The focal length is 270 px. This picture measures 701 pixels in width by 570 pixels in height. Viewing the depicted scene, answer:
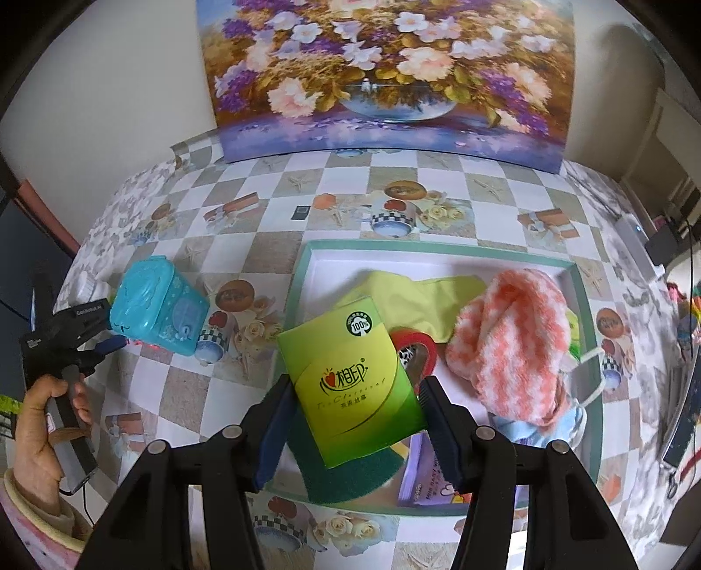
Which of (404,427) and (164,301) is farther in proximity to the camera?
(164,301)

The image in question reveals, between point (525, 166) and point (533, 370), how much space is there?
0.362 meters

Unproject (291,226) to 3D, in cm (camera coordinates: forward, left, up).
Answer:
(31.1, 7.8, 10.0)

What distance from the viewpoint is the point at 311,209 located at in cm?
32.0

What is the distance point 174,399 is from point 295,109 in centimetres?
43.0

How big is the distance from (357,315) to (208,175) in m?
0.473

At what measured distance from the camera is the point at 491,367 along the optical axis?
16.7cm

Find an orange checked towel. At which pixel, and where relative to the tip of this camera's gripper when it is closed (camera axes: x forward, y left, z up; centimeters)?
(512, 333), offset (4.2, -11.3, 1.9)

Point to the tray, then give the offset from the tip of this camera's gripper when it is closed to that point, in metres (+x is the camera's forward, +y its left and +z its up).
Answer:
[438, 250], offset (0.118, -0.079, 0.093)

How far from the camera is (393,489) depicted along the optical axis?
182 millimetres

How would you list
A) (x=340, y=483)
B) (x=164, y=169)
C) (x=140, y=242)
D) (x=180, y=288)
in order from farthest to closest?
(x=164, y=169)
(x=140, y=242)
(x=180, y=288)
(x=340, y=483)

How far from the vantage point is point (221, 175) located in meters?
0.394

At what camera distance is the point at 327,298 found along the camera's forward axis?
0.259 m

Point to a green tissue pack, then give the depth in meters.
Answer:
[350, 386], 0.106 meters

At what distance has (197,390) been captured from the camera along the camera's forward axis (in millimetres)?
236

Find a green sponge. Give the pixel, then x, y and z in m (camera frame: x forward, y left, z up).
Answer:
[350, 478], at (0.147, 0.003, -0.107)

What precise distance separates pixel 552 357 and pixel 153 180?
0.764 metres

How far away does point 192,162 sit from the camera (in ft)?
1.441

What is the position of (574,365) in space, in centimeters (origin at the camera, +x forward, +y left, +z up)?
(17.0, -18.8, -4.9)

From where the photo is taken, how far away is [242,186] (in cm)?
36.6

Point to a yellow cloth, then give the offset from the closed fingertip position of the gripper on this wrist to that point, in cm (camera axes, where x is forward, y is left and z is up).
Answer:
(412, 293), offset (10.9, -5.0, 5.0)

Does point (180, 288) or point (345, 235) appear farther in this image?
point (345, 235)
